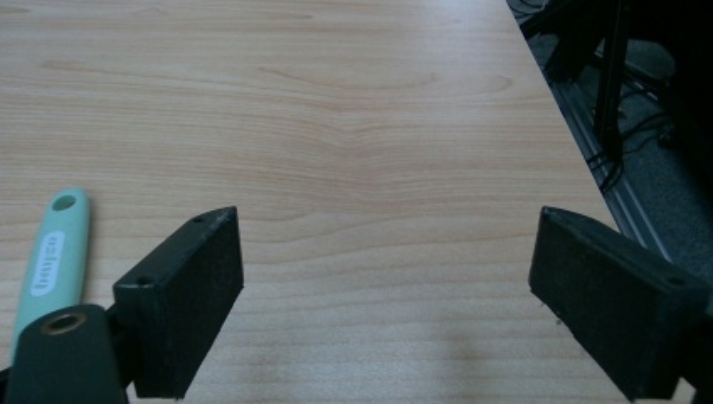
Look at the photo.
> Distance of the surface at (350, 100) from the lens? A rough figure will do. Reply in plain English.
In camera coordinates, the surface at (350, 100) has a depth of 19 cm.
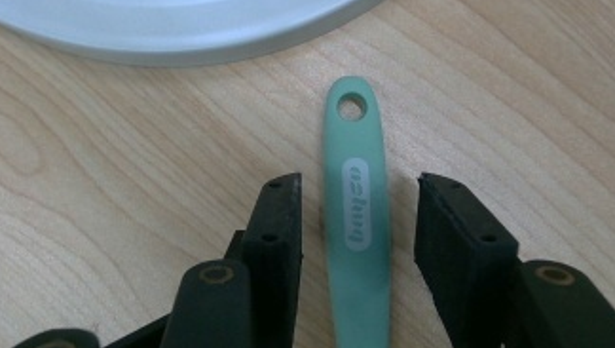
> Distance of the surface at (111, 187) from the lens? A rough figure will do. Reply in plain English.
In camera coordinates, the surface at (111, 187) has a depth of 12 cm.
